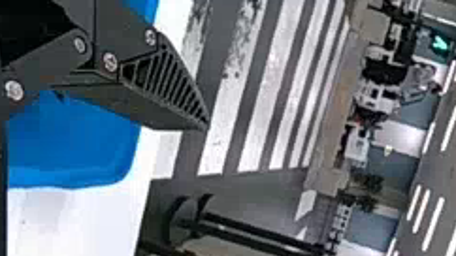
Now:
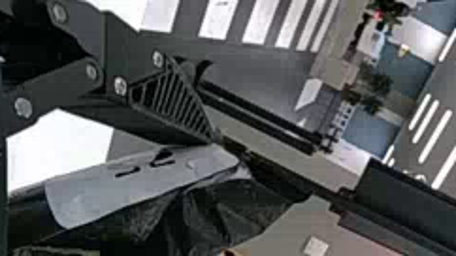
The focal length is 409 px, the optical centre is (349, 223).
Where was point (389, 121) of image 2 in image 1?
[386, 216]
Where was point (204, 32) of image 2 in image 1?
[202, 171]
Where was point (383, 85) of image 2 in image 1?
[374, 184]
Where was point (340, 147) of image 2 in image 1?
[342, 248]
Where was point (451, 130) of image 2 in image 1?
[447, 216]
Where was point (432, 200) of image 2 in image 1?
out of view
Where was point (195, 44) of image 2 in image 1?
[195, 183]
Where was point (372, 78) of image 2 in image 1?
[363, 178]
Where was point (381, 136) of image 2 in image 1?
[381, 231]
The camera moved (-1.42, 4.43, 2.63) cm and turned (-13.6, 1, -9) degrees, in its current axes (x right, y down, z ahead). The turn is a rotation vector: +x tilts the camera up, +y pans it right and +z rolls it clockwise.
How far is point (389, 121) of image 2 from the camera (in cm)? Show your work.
Same point in image 1: (386, 216)
Lens distortion: small
Corrected for the turn = (386, 216) rotated by (13.6, -1, 9) degrees = (388, 123)
Disparity in y = 123 - 121 = 2 px, too small to triangulate
Estimated depth: about 1211.6 cm
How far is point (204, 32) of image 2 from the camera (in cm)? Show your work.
Same point in image 1: (202, 171)
Lens distortion: small
Corrected for the turn = (202, 171) rotated by (13.6, -1, 9) degrees = (202, 41)
Disparity in y = 41 - 32 = 9 px, too small to triangulate
Estimated depth: about 220.6 cm
